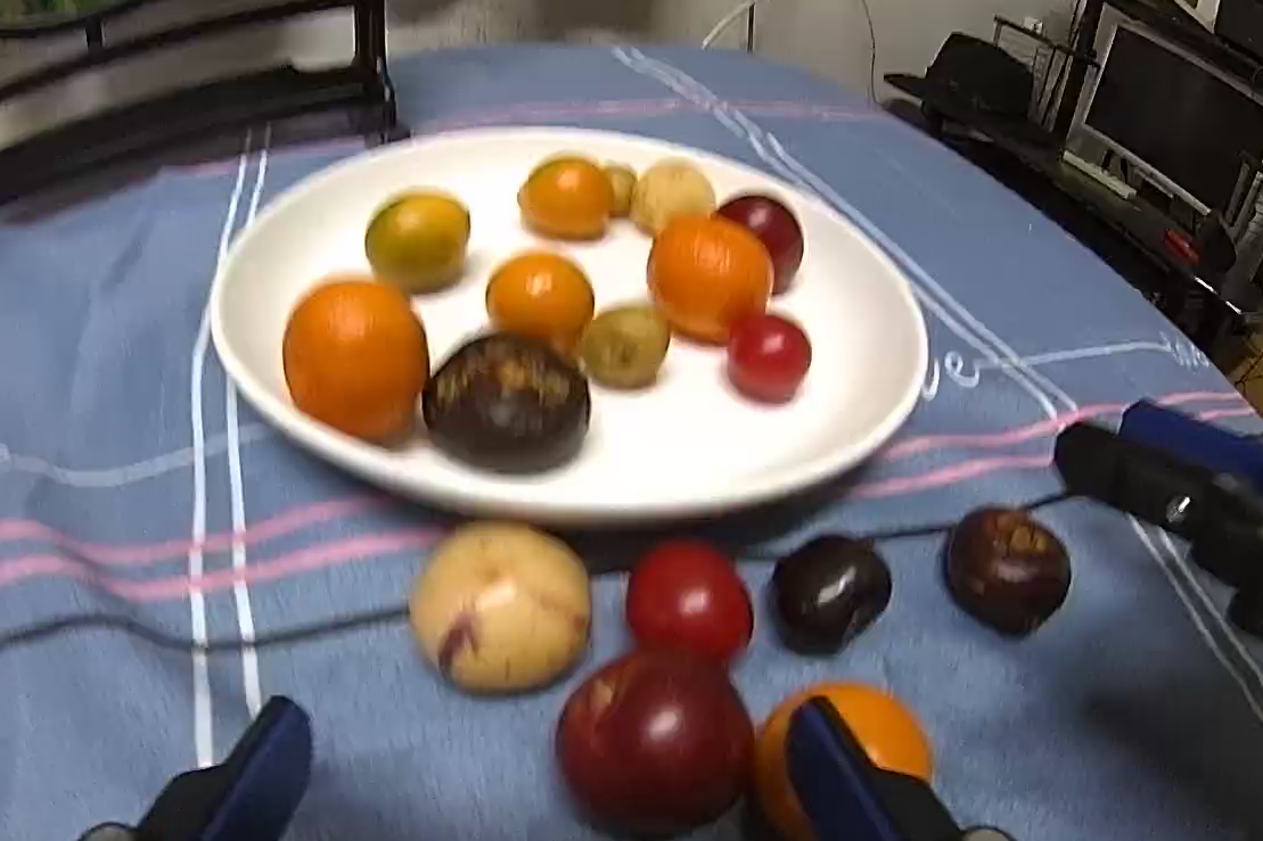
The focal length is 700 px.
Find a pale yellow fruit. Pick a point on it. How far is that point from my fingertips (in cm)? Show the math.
Where the fingertips would meet: pixel (543, 696), depth ≈ 13.1 cm
Pale yellow fruit: pixel (497, 608), depth ≈ 14.6 cm
Forward = object depth − fingertip depth = 14.6 − 13.1 = 1.5 cm
Right of the fingertips ≈ -1.0 cm
Down from the fingertips ≈ -1.5 cm
Distance = √(forward² + right² + down²) = √(1.5² + (-1.0)² + (-1.5)²) = 2.3 cm
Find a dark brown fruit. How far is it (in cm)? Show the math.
Position in the image: (507, 401)
Opposite edges: (427, 388), (589, 422)
Size in pixels = √((589 − 427)² + (422 − 388)²) = 166 px
Actual size ≈ 4.5 cm
Depth = focal length × actual size / size in pixels = 700 × 4.5 / 166 = 19.0 cm
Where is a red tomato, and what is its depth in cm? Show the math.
Position in the image: (685, 598)
Opposite edges: (629, 582), (753, 615)
Size in pixels = √((753 − 629)² + (615 − 582)²) = 128 px
Actual size ≈ 3.0 cm
Depth = focal length × actual size / size in pixels = 700 × 3.0 / 128 = 16.4 cm
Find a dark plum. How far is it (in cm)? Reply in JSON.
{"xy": [828, 593], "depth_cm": 15.9}
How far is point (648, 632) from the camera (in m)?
0.150
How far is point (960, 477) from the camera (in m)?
0.207
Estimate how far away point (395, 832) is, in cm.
13.6
